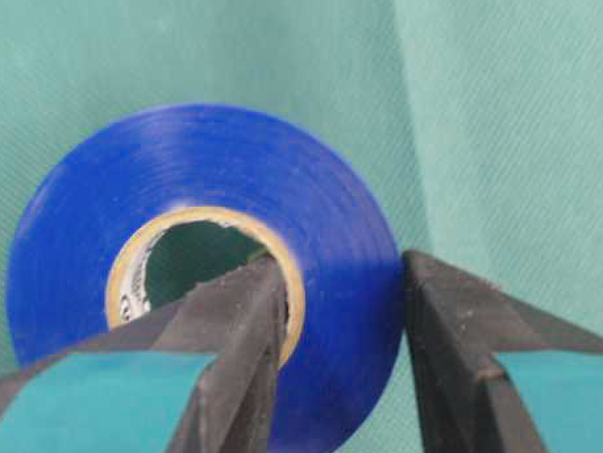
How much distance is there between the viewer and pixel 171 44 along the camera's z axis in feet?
0.610

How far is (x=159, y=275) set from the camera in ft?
0.594

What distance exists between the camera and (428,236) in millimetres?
186

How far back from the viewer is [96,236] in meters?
0.153

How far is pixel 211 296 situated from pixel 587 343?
58 mm

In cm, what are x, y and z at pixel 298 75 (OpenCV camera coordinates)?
(-0.1, -3.3, 18.5)

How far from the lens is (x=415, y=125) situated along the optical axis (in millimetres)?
185

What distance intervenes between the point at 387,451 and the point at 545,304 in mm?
48

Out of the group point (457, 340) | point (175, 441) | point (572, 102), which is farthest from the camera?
point (572, 102)

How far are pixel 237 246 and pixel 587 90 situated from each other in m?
0.084

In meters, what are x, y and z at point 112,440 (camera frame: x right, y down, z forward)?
(-0.021, 0.023, 0.091)

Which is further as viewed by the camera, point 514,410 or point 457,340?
point 457,340

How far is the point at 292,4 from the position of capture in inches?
7.28

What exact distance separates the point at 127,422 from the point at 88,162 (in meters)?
0.070

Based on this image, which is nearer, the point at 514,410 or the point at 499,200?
the point at 514,410

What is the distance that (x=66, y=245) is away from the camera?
153 millimetres

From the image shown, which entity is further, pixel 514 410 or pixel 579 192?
pixel 579 192

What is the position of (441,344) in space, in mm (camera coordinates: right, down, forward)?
(20, 17, 122)

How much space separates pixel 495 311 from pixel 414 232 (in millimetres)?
65

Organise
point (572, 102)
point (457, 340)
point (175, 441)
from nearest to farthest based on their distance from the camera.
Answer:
point (175, 441), point (457, 340), point (572, 102)

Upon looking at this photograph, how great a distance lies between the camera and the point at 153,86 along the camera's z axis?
18.6cm

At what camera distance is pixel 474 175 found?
0.607ft
